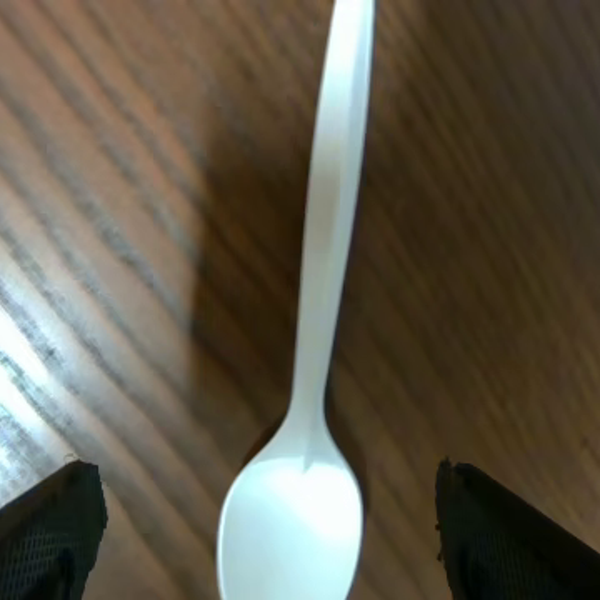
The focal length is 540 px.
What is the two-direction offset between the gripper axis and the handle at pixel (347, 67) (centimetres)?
2.0 cm right, 6.6 cm up.
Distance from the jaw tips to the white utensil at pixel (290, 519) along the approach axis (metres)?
Roughly 0.034 m.
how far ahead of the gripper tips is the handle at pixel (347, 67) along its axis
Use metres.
Approx. 0.067 m.
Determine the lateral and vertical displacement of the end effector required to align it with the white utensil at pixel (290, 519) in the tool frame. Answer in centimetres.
0.8 cm right, 4.5 cm down.
